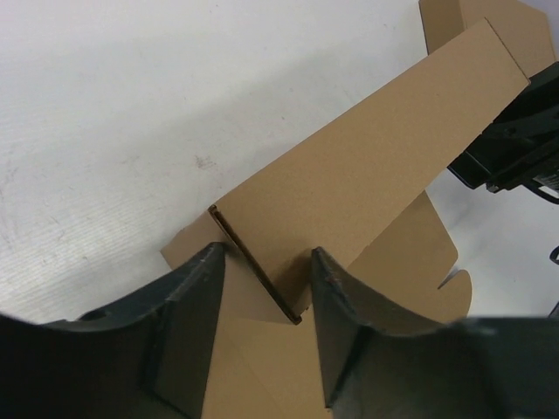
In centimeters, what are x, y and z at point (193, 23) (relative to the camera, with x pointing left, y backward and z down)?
(8.5, -34.5, -19.3)

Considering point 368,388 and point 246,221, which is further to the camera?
point 246,221

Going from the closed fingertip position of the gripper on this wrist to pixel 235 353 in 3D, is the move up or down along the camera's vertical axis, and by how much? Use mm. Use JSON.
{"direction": "down", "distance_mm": 108}

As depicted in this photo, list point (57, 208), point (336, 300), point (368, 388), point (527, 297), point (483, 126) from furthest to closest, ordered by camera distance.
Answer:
point (527, 297), point (57, 208), point (483, 126), point (336, 300), point (368, 388)

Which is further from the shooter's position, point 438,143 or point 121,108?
point 121,108

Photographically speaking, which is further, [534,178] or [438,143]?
[534,178]

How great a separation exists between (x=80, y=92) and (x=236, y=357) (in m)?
0.264

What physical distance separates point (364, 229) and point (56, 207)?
0.236 meters

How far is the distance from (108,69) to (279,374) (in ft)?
1.042

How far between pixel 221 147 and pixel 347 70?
0.210m

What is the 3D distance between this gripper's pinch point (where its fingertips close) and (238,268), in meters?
0.014

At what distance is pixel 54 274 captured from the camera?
25.7 cm

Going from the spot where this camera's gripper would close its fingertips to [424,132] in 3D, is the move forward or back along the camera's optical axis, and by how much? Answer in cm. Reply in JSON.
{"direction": "forward", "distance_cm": 4.7}

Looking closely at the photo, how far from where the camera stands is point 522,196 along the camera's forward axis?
23.16 inches

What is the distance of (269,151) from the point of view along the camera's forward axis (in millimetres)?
363

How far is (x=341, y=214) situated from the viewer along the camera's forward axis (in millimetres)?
160

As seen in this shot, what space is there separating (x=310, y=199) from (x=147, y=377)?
0.106 meters

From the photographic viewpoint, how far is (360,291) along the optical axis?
9.3 cm

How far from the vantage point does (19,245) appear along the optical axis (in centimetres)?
25.0

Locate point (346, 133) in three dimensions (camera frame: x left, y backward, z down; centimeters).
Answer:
(-3.4, -17.2, -4.0)

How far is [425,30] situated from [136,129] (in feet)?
1.525

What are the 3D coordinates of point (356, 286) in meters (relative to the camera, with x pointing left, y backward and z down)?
(-0.022, -0.097, 0.021)

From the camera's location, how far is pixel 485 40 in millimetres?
250

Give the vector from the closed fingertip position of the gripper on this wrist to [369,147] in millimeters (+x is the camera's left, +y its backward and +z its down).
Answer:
(-52, -26, -51)

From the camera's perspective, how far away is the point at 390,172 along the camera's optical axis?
0.178m

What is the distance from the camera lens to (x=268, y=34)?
386mm

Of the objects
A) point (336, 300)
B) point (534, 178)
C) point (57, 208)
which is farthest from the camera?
point (534, 178)
